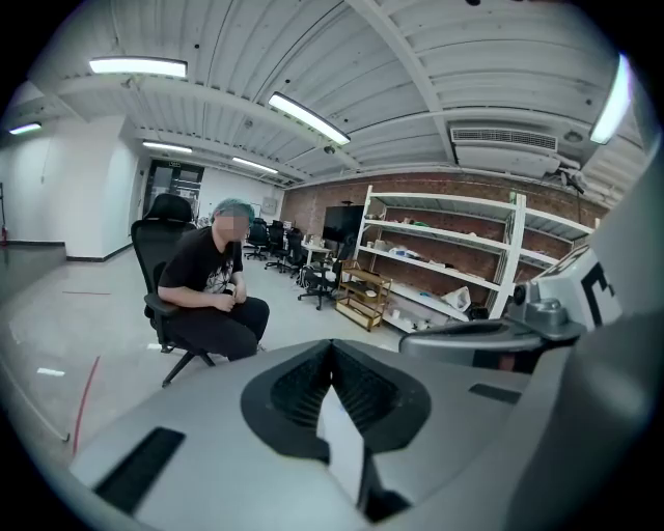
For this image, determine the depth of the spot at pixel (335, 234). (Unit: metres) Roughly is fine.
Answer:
Roughly 3.04 m.
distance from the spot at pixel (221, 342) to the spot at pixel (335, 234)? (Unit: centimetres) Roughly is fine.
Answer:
Straight line: 269 cm.
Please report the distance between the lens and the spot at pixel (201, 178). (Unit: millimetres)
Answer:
Close to 3627 mm.
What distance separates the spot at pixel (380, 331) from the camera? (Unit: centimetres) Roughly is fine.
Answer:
Somewhere near 195 cm.
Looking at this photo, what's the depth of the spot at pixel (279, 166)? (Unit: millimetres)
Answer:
It's roughly 3847 mm from the lens.
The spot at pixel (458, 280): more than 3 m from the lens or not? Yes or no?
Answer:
No
